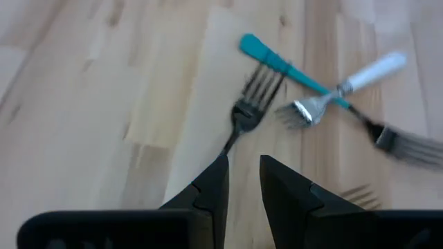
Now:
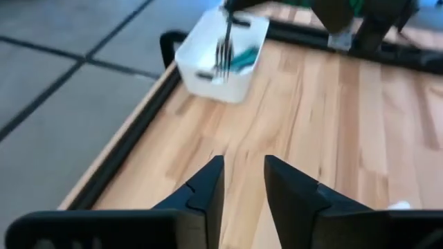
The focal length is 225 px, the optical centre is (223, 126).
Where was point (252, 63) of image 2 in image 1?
out of view
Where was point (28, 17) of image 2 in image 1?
out of view
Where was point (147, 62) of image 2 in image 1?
out of view
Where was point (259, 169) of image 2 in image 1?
[184, 25]
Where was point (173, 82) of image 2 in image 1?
out of view
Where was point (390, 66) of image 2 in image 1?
out of view
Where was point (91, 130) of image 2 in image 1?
out of view
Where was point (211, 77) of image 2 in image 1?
out of view
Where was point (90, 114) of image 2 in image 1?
out of view
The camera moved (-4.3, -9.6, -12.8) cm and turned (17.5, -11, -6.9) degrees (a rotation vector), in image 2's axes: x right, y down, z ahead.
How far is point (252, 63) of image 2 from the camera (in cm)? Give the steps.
Match in image 1: out of view, so can't triangulate
Depth by eye ≈ 49.9 cm
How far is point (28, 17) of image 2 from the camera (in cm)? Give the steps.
Match in image 1: out of view, so can't triangulate
Depth by eye ≈ 223.1 cm
